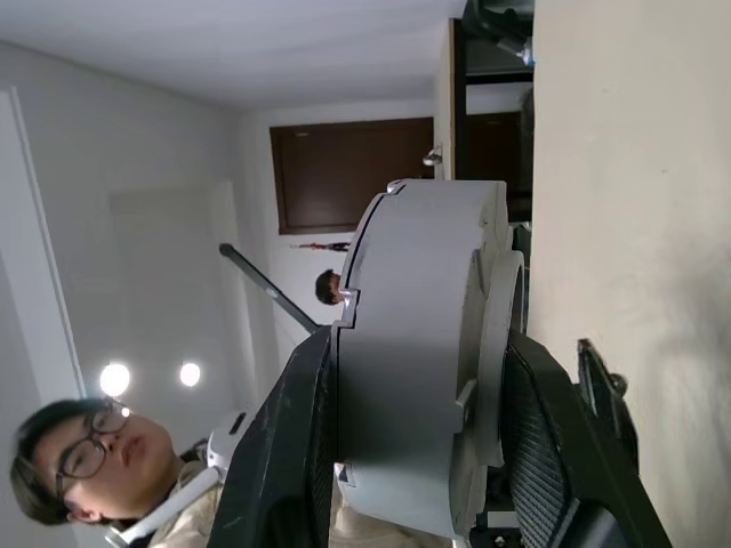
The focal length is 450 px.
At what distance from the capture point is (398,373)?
0.079 meters

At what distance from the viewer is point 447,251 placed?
3.28 inches

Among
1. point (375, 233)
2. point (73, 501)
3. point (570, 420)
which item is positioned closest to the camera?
point (570, 420)

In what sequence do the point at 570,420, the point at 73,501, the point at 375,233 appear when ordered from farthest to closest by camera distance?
the point at 73,501
the point at 375,233
the point at 570,420

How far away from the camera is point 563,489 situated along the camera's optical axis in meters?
0.060

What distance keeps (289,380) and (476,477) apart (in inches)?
1.76

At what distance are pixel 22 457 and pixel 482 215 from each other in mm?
846

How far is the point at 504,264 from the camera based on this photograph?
3.64 inches

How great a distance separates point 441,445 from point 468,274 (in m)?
0.030

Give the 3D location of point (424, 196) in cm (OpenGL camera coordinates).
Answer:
(1.4, 1.6, -9.6)

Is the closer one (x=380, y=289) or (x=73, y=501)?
(x=380, y=289)

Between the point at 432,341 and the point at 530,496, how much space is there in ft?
0.092

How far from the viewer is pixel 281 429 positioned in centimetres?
6.7

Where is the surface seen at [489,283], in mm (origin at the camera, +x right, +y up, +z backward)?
(25, -2, -89)

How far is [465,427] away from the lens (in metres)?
0.079

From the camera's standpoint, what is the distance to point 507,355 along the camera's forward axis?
0.275 ft

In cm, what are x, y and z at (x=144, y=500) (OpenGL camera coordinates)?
(-33.7, -35.7, -69.6)

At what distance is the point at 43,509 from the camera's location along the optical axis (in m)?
0.672

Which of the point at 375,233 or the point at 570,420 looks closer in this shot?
the point at 570,420

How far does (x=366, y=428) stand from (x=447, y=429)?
15mm

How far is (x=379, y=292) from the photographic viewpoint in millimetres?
83

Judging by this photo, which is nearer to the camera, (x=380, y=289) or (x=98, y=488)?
(x=380, y=289)
